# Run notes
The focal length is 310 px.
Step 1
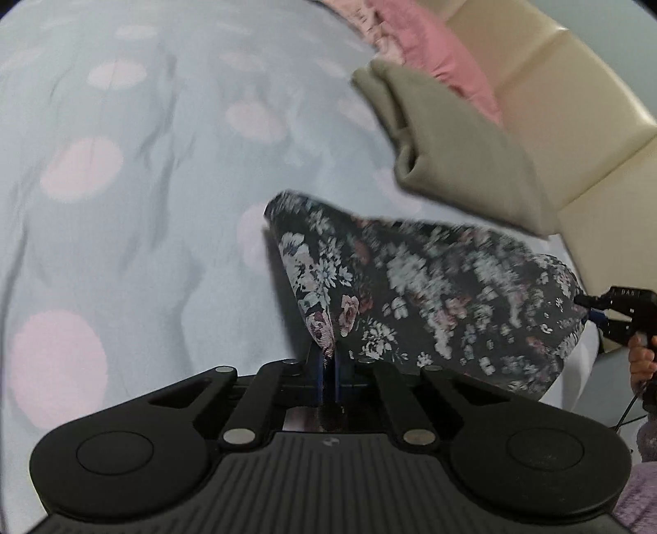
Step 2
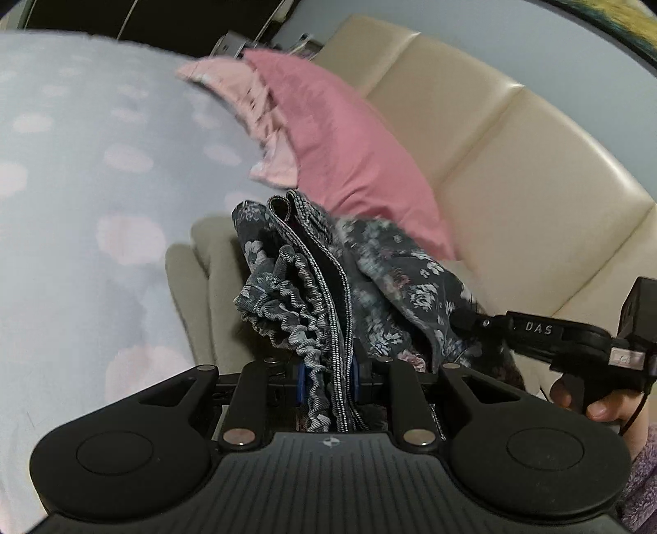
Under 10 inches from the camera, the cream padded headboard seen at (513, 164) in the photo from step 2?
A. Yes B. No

B

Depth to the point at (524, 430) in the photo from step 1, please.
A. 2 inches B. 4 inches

A

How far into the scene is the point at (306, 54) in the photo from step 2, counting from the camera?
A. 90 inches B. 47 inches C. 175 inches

B

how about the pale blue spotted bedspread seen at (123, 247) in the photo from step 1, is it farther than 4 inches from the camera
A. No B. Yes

B

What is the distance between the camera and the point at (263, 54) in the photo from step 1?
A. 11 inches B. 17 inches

A

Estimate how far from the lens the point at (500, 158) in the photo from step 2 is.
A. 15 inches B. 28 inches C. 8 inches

B

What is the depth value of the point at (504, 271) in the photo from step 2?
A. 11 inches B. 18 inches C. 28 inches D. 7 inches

C

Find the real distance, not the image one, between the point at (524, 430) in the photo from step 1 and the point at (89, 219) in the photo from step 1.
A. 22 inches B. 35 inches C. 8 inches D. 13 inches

C

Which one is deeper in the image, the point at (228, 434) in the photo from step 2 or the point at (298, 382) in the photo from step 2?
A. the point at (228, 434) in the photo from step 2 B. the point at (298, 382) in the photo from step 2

B

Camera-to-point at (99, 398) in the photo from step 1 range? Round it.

4 inches

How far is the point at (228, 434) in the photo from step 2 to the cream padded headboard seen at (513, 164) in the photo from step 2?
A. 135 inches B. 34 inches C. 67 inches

B

